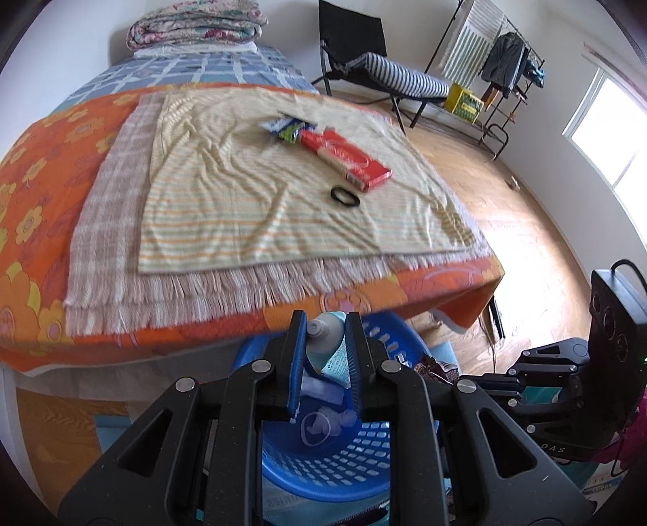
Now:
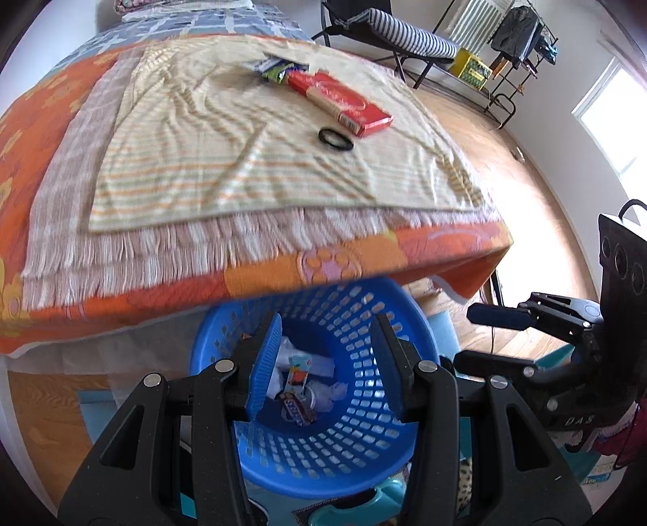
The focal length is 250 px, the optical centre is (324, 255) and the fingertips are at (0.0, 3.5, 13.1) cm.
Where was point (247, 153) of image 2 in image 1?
[274, 212]
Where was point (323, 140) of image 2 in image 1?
[335, 198]
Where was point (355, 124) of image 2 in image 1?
[360, 181]
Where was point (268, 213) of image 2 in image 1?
[294, 263]
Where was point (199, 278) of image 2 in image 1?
[243, 315]
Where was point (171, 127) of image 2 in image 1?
[204, 183]
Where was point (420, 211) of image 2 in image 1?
[417, 255]
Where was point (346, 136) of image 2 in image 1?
[354, 193]
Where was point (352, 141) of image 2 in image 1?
[358, 197]
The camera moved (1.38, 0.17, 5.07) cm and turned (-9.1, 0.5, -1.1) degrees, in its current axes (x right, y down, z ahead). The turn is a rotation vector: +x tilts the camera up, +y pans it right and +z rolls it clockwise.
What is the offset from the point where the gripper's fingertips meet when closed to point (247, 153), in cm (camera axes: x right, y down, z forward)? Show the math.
Same point in image 1: (274, 212)
Lens distortion: too large to triangulate
Estimated depth: about 20.6 cm
Right of the camera: about -7.0 cm
Down from the camera: about -9.2 cm
Offset = (right, down, depth) - fingertips = (-7.0, -9.2, 20.6) - (0.0, 3.5, 13.1) = (-7.0, -12.7, 7.5) cm
If I closed now, would that point be between the fingertips? no
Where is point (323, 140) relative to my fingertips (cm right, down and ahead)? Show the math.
Same point in image 1: (335, 198)
Lens distortion: too large to triangulate
Estimated depth: about 24.4 cm
Right of the camera: about -0.1 cm
Down from the camera: about -12.1 cm
Offset = (right, down, depth) - fingertips = (-0.1, -12.1, 24.4) - (0.0, 3.5, 13.1) = (-0.1, -15.6, 11.3) cm
If I closed now, would that point be between the fingertips? no
